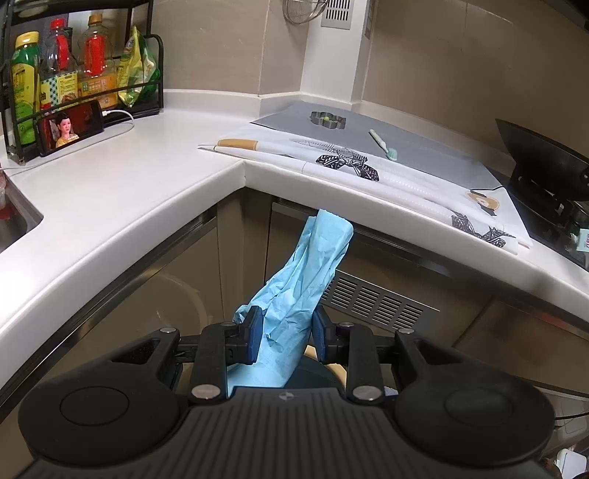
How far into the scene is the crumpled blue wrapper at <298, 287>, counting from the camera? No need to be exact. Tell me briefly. It's roughly 14 cm from the lens.
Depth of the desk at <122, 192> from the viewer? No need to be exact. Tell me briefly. Approximately 27 cm.
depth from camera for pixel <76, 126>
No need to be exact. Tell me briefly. I'd estimate 40 cm.
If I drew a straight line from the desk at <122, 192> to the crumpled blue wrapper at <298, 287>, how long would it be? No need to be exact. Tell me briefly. Close to 25 cm.
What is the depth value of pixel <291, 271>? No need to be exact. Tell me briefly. Close to 15 cm.
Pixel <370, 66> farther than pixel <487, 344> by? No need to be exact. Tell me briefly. 42 cm behind.
